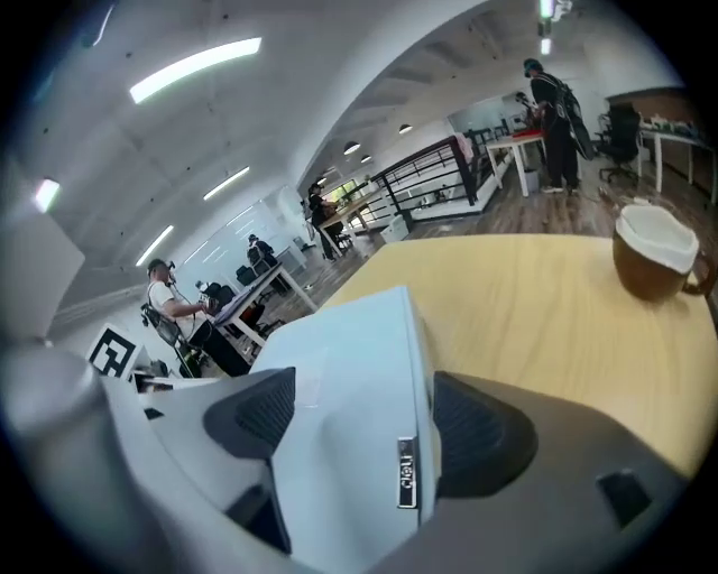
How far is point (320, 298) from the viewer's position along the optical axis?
237.6cm

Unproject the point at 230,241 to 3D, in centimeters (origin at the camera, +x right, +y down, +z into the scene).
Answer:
(-357.5, -126.6, 385.4)

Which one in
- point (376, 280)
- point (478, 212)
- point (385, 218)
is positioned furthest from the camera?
point (385, 218)

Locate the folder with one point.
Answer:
(347,360)

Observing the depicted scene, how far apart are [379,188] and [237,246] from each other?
4013 millimetres

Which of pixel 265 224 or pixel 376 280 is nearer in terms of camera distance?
pixel 376 280

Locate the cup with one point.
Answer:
(656, 259)

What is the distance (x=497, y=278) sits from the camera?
0.615 ft

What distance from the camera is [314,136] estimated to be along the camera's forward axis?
8.648 feet

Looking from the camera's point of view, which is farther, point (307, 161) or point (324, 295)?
point (307, 161)

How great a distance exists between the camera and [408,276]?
0.987ft

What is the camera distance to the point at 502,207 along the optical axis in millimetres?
1611

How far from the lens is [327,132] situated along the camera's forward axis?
240.8 cm

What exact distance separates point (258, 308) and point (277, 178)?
4152 mm

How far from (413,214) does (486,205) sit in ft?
3.816

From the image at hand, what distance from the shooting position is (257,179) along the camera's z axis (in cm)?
385.7

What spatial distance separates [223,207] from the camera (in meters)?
3.563

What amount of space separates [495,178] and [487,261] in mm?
3514

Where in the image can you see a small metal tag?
(406,472)

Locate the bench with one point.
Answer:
(537,302)

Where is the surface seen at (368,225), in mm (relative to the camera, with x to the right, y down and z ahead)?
(162, -1431, 3754)
